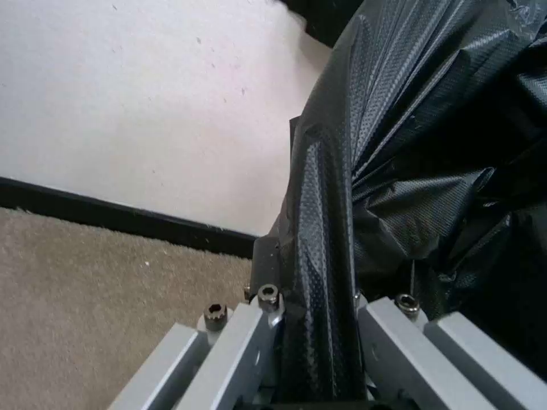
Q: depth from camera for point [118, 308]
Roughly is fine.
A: That's 48 centimeters.
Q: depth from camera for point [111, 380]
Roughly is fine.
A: That's 42 centimeters.
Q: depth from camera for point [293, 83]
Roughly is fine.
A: That's 44 centimeters.
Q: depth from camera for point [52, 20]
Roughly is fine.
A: That's 36 centimeters.
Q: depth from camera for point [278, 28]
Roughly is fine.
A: That's 39 centimeters.
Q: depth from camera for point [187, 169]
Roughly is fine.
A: That's 51 centimeters.
